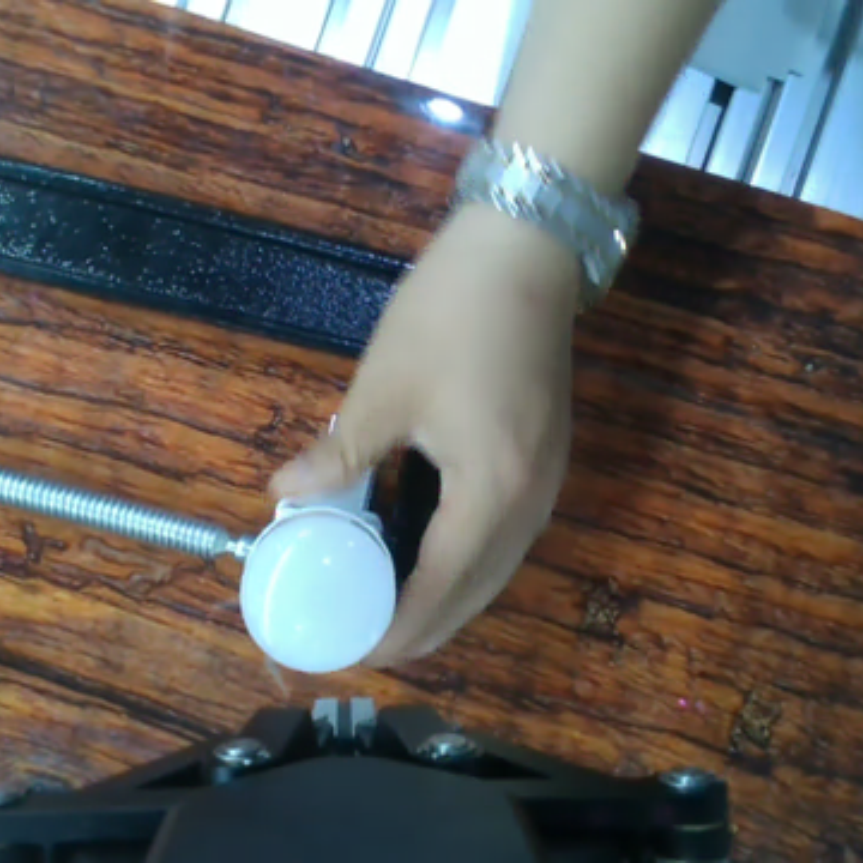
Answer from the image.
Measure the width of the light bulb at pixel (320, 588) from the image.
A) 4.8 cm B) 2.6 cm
A
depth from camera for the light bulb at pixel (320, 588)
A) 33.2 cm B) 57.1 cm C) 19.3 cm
A
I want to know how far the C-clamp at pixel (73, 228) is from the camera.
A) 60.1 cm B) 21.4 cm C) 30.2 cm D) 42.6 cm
D
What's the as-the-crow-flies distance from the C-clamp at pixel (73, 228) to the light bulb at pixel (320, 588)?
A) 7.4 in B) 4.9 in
A
